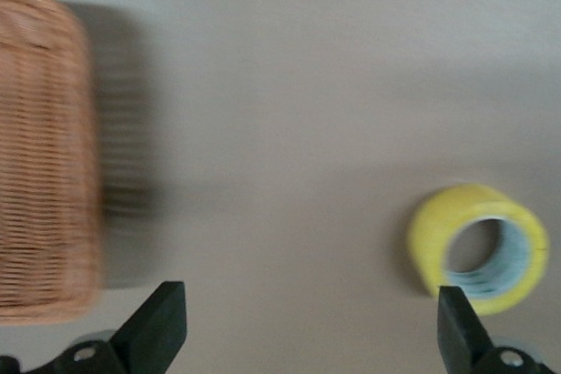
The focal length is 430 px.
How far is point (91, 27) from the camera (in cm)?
33.9
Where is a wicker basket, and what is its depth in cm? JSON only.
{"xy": [41, 262], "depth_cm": 35.9}
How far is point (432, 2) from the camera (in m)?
0.36
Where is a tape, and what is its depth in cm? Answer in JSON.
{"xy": [514, 269], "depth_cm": 39.0}
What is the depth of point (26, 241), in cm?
36.6
